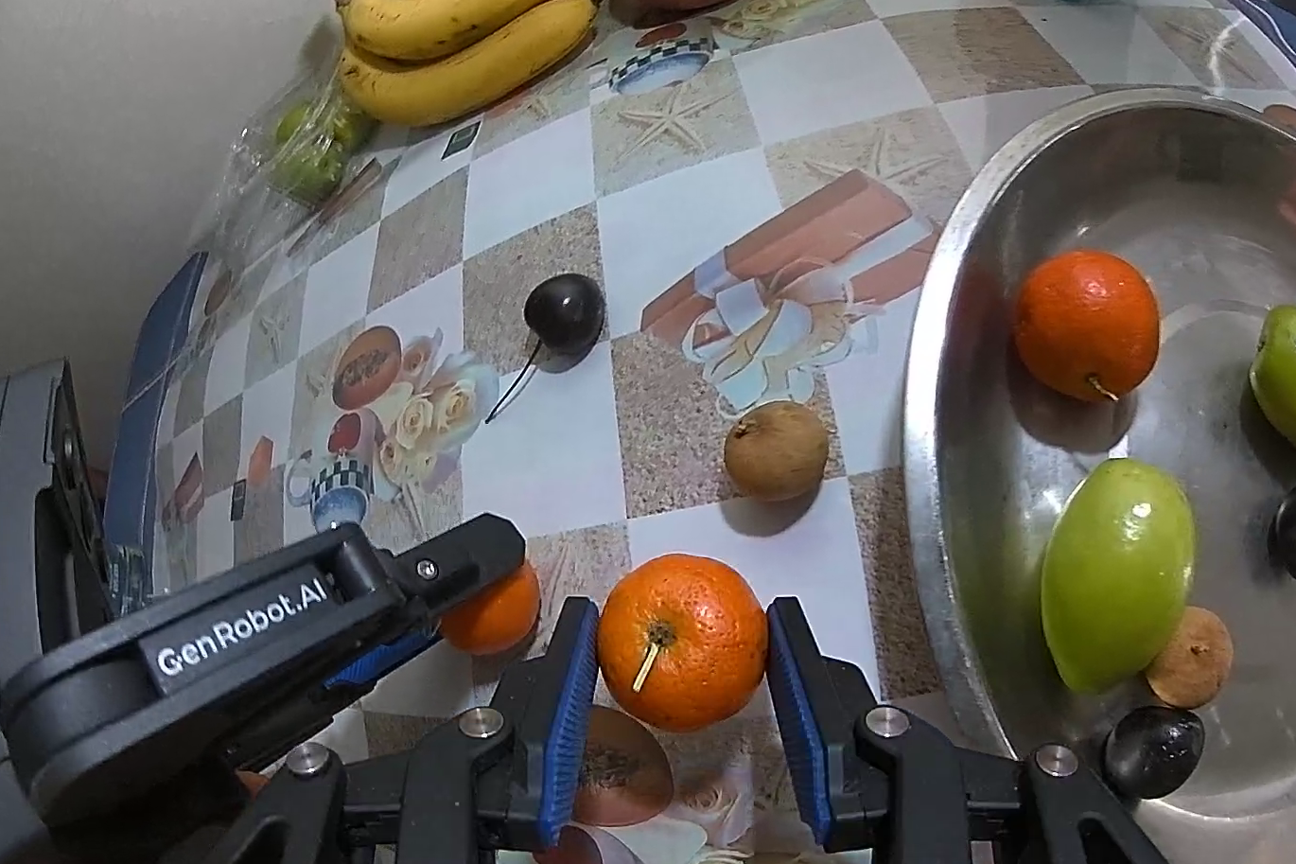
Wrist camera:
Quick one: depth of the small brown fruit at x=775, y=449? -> I'd estimate 13.9 cm.
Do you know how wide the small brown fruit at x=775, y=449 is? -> It measures about 2.6 cm.
